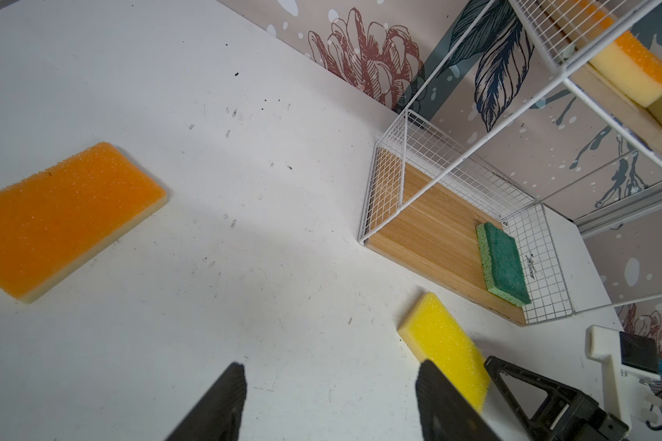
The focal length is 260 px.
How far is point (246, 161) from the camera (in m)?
0.322
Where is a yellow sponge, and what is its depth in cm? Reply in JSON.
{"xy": [437, 340], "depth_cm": 30.6}
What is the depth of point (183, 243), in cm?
24.7
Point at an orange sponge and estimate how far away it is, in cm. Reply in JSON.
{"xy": [35, 229], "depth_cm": 18.8}
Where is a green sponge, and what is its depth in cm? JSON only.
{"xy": [500, 253], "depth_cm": 42.3}
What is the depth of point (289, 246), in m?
0.297
